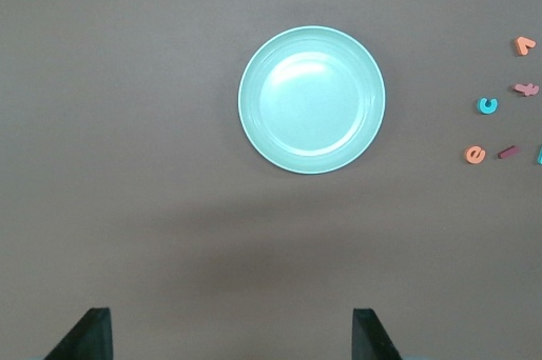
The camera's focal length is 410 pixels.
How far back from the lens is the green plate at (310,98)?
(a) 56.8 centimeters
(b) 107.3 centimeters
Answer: a
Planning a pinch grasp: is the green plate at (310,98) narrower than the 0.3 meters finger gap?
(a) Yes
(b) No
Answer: a
